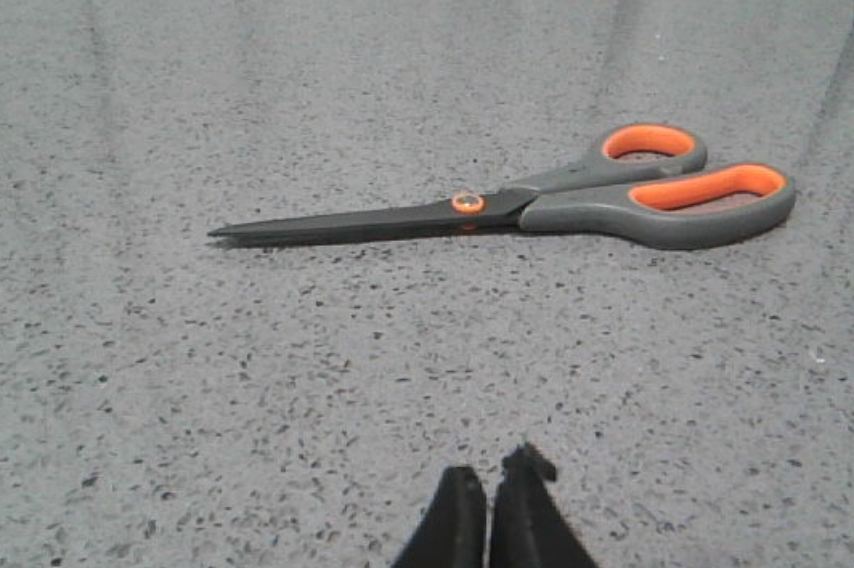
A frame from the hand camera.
Operator question: how far should I jog the arm left/right and up/down to center on the scissors @ (x=689, y=206)?
1. right: 7 cm and up: 0 cm
2. left: 7 cm and up: 0 cm
-> 1
how far ahead of the gripper tips is the scissors @ (x=689, y=206) along its axis
1. 36 cm
2. 18 cm
-> 2
